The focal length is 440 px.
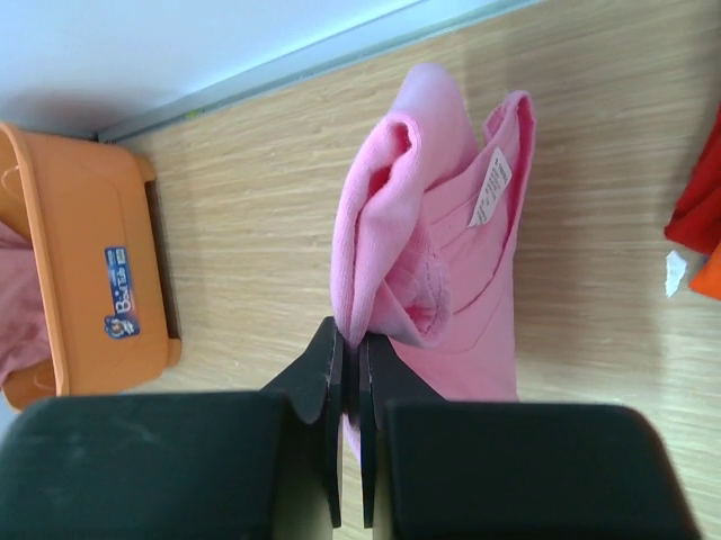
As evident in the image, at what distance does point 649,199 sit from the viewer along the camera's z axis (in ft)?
0.916

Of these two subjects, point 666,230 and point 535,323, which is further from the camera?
point 535,323

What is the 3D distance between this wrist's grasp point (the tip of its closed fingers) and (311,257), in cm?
32.2

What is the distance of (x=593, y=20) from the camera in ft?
0.940

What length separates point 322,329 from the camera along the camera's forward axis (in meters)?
0.123

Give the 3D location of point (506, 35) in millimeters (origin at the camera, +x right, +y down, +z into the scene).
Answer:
(106, -172, 320)

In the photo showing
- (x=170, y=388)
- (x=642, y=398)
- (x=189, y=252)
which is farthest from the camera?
(x=170, y=388)

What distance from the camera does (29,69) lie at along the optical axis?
18.45 inches

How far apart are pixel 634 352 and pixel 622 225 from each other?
0.086 metres

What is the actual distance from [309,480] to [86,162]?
0.629 meters

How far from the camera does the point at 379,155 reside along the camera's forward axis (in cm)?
12.3

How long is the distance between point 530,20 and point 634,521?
35.6 centimetres

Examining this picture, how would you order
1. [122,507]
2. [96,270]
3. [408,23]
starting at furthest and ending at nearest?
[96,270], [408,23], [122,507]

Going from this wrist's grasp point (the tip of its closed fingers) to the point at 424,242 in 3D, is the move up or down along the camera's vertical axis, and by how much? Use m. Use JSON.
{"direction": "up", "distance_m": 0.027}

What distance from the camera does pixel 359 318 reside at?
0.382ft

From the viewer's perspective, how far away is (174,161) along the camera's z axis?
1.977 feet

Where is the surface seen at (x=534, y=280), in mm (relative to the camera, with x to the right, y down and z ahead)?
(129, 8, 329)

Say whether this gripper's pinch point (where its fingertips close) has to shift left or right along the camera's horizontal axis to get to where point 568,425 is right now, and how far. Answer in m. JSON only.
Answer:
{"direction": "right", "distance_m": 0.018}

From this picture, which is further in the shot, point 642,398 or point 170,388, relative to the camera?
point 170,388

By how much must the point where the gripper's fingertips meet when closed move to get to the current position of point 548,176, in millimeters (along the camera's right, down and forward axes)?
(136, -85, 166)

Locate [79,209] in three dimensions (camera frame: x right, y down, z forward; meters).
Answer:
(-0.348, -0.074, 0.539)

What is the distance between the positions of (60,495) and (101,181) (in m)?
0.639

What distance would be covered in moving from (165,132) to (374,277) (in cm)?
59.4

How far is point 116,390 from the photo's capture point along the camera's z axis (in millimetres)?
576

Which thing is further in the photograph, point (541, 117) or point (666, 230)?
point (541, 117)

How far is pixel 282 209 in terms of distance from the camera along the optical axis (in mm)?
485

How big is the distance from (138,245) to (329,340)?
576 millimetres
